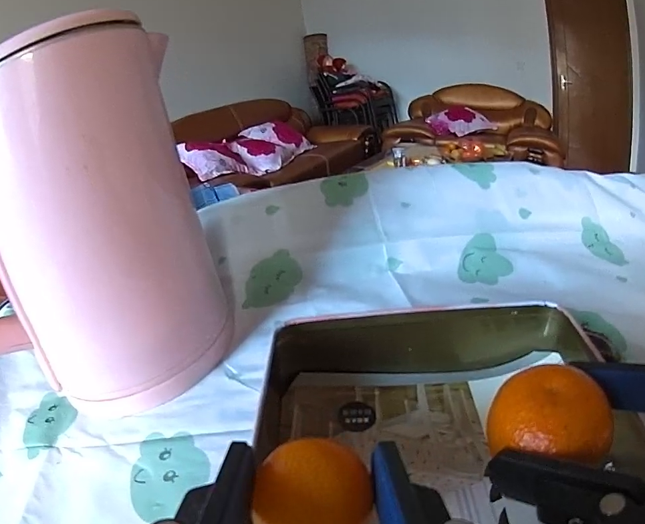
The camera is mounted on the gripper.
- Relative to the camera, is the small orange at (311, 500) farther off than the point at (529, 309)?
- no
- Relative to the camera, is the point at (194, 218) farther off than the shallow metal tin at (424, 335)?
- yes
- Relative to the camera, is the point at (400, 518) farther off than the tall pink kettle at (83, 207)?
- no
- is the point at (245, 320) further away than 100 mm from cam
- yes
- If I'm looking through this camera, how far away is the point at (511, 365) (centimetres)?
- It's 20.3 cm away.
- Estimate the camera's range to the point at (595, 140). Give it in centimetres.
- I'd estimate 341.0 cm.
